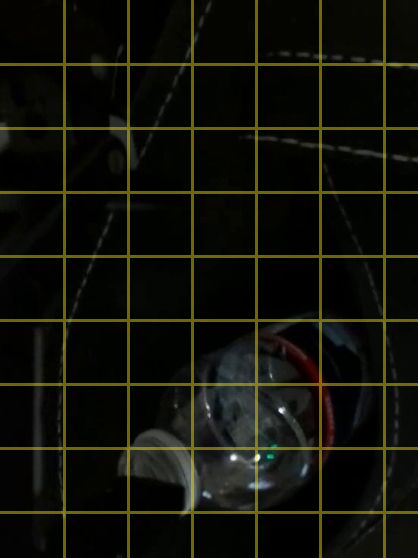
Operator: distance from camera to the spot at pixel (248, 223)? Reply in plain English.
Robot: The photo places the spot at pixel (248, 223) at a depth of 202 millimeters.
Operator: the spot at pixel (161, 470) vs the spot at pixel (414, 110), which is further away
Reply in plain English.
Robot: When the spot at pixel (161, 470) and the spot at pixel (414, 110) are compared by camera distance, the farther is the spot at pixel (161, 470).
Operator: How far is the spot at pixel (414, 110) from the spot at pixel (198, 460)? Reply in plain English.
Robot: The direct distance between the spot at pixel (414, 110) and the spot at pixel (198, 460) works out to 126 millimeters.
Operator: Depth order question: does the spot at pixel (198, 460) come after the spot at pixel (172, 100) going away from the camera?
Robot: yes
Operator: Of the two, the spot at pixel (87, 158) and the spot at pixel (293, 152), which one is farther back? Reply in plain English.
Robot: When the spot at pixel (87, 158) and the spot at pixel (293, 152) are compared by camera distance, the farther is the spot at pixel (293, 152).
